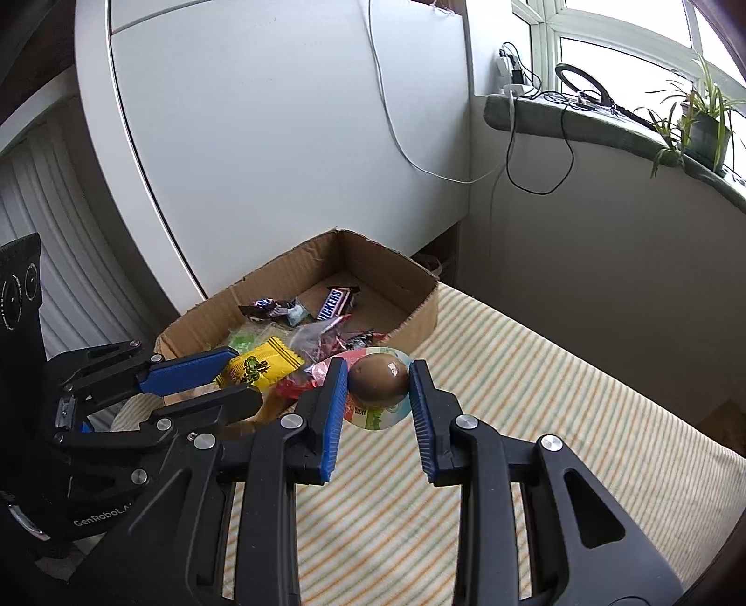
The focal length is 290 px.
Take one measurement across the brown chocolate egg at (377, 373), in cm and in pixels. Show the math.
Physical span ≈ 2.4 cm
Endpoints: (376, 353), (380, 408)
Span in pixels = √((380 − 376)² + (408 − 353)²) = 55 px
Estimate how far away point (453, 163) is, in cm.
57.0
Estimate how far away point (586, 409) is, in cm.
19.5
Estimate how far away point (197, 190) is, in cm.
25.7
